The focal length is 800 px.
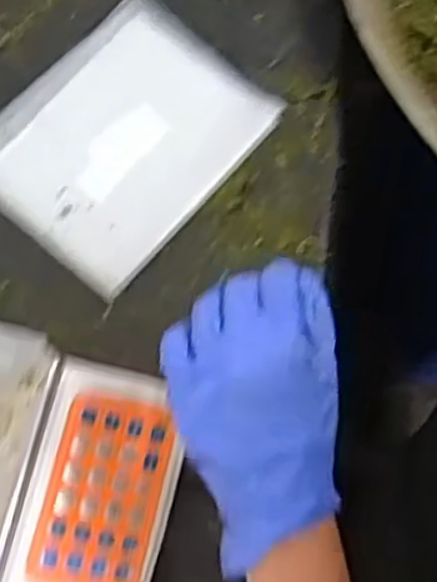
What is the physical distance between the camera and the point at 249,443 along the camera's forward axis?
378mm

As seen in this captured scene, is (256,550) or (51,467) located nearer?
(256,550)

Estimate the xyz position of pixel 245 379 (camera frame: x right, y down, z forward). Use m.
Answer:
(0.012, 0.040, 0.371)

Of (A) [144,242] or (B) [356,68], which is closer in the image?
(A) [144,242]

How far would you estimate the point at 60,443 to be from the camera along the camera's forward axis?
0.530 meters

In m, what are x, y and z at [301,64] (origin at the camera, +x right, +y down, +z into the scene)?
(0.071, -0.194, 0.676)

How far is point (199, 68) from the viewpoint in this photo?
26.91 inches

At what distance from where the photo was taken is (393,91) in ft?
2.069

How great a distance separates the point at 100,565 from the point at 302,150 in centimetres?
35.5

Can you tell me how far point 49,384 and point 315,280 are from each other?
0.193m

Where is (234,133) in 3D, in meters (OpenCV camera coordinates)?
(0.013, -0.132, 0.666)

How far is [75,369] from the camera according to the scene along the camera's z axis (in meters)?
0.544

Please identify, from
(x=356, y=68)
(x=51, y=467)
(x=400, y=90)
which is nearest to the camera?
(x=51, y=467)

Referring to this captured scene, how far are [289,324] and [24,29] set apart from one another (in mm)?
448

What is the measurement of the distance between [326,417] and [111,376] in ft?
0.690

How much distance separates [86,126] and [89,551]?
1.108ft

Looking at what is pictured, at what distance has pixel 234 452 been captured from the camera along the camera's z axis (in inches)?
14.96

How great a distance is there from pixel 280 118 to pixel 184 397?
339mm

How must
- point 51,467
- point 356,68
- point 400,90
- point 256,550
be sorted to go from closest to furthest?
point 256,550 < point 51,467 < point 400,90 < point 356,68

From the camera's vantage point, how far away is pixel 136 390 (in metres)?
0.555

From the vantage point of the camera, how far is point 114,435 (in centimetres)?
54.4

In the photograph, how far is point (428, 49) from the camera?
0.706m

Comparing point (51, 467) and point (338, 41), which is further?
point (338, 41)
